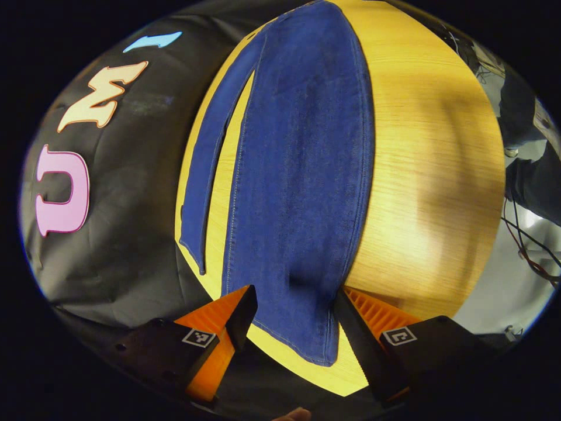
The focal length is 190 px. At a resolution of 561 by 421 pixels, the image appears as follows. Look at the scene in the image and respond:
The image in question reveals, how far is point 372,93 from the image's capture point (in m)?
0.097

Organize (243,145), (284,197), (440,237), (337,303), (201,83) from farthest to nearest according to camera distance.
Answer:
(201,83) > (243,145) > (284,197) > (337,303) > (440,237)

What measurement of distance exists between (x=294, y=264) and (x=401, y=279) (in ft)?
0.287

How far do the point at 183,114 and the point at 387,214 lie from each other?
67.9 centimetres

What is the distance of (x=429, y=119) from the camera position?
71 millimetres

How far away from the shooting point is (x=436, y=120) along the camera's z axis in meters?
0.068

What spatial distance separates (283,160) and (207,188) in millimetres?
215

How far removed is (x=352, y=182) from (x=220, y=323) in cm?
12.4

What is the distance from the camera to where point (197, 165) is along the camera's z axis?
1.319 feet

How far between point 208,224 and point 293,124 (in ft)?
0.828

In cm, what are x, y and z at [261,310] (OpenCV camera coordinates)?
(-2.5, 13.1, 18.8)

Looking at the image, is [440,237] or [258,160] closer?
[440,237]

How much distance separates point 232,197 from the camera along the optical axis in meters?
0.238

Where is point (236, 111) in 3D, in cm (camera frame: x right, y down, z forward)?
(-8.4, -20.3, 29.0)

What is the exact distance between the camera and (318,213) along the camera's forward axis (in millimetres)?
135

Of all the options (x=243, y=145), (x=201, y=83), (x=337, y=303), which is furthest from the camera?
(x=201, y=83)

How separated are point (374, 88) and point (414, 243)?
0.407ft

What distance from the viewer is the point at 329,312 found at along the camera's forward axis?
0.396 feet

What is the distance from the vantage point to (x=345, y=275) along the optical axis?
11.6 cm

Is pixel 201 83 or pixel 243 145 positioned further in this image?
pixel 201 83

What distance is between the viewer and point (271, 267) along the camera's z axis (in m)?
0.175

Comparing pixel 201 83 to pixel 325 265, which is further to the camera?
pixel 201 83

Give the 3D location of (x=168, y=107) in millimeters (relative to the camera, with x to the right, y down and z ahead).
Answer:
(-370, -374, 434)
